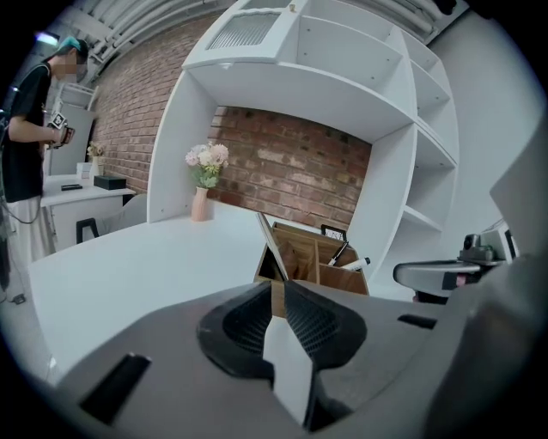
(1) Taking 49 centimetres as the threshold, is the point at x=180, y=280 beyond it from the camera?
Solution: no
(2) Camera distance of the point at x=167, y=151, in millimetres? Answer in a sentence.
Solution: The depth of the point at x=167, y=151 is 313 millimetres.
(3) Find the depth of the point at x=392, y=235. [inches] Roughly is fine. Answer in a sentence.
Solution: From the viewpoint of this photo, the point at x=392, y=235 is 11 inches away.
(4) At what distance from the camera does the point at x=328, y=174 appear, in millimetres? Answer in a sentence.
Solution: The camera is separated from the point at x=328, y=174 by 540 millimetres.
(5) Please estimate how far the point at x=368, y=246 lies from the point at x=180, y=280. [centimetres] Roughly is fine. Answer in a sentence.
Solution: Measured point to point, the point at x=368, y=246 and the point at x=180, y=280 are 49 centimetres apart.
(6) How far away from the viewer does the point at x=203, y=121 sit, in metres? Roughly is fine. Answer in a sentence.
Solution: Relative to the camera, the point at x=203, y=121 sits at a depth of 0.41 metres.
